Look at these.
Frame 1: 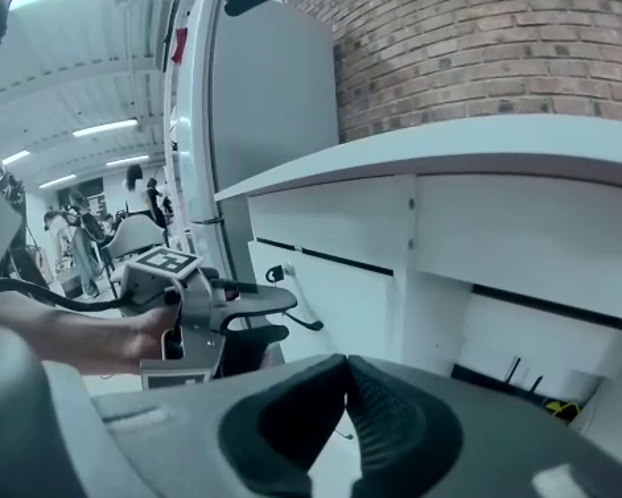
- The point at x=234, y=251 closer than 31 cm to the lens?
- no
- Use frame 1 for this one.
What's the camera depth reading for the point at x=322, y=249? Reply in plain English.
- The range from the camera to the point at x=322, y=249 is 23.1 cm.
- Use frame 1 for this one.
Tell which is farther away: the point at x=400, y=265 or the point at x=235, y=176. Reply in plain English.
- Of the point at x=400, y=265 and the point at x=235, y=176, the one with the larger depth is the point at x=235, y=176.
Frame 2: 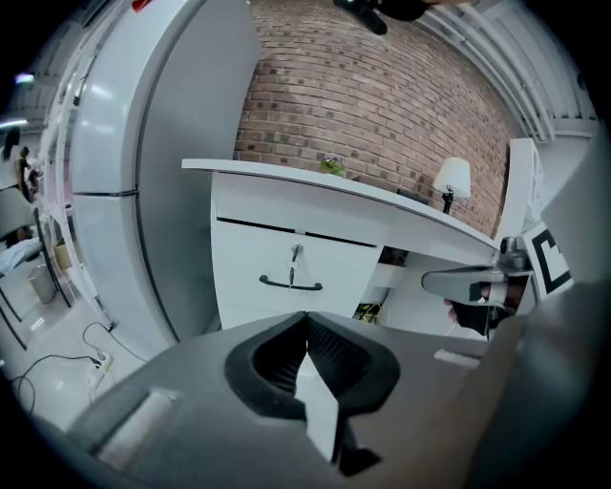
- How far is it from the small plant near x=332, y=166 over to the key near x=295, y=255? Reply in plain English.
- From the small plant near x=332, y=166 to the key near x=295, y=255 it is 47.3 cm.
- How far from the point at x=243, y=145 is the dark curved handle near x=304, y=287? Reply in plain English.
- The real-world distance between the dark curved handle near x=304, y=287 and the point at x=243, y=145 is approximately 77.4 cm.
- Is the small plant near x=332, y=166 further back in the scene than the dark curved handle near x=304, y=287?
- yes
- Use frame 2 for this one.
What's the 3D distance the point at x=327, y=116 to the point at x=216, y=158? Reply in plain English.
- The point at x=327, y=116 and the point at x=216, y=158 are 57.6 cm apart.
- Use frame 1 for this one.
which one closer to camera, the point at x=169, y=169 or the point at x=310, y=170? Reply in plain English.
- Of the point at x=310, y=170 and the point at x=169, y=169, the one nearer the lens is the point at x=310, y=170.
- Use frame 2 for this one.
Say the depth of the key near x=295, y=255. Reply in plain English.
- Looking through the camera, the key near x=295, y=255 is about 24.1 cm away.
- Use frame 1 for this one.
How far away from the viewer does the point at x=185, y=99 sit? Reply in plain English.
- The z-distance from the camera to the point at x=185, y=99 is 50.2 cm.
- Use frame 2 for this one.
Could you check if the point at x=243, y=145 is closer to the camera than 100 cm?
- yes
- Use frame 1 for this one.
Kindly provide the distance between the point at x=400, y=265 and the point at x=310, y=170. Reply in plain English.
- The point at x=400, y=265 and the point at x=310, y=170 sit about 10.1 cm from each other.
